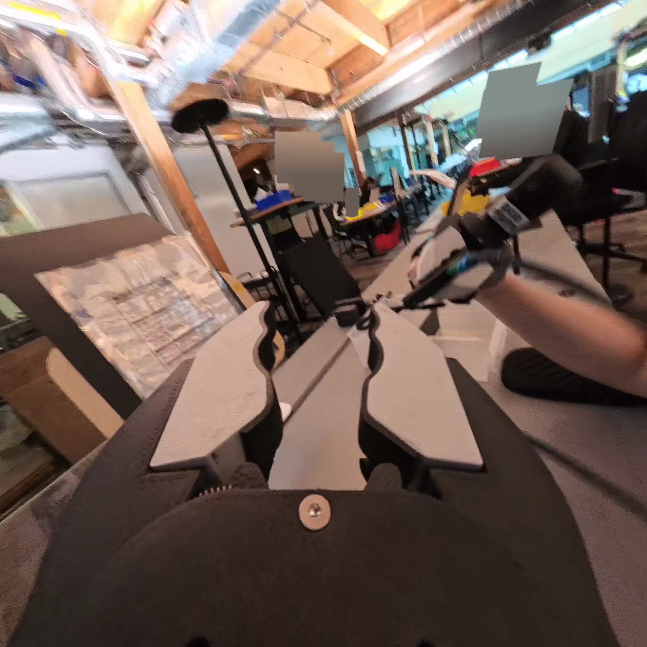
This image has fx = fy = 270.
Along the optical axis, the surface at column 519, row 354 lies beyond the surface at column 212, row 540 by 18.3 inches.
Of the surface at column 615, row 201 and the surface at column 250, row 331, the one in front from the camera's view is the surface at column 250, row 331.
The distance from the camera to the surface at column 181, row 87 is 107.0 inches.
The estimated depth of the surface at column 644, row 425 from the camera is 13.8 inches.
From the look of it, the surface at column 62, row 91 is 89.4 inches from the camera.
